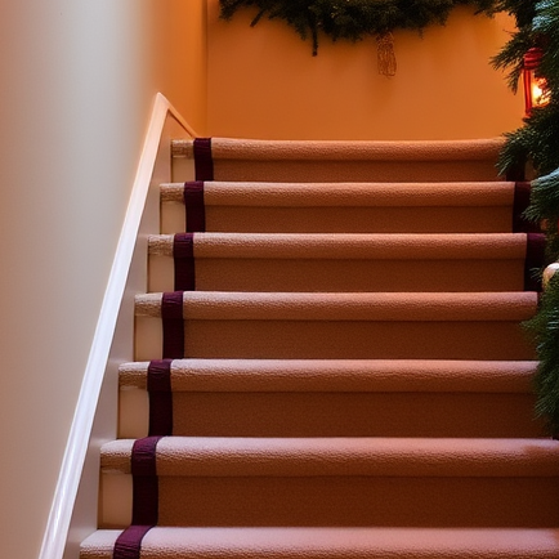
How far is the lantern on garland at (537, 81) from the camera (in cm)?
337.5
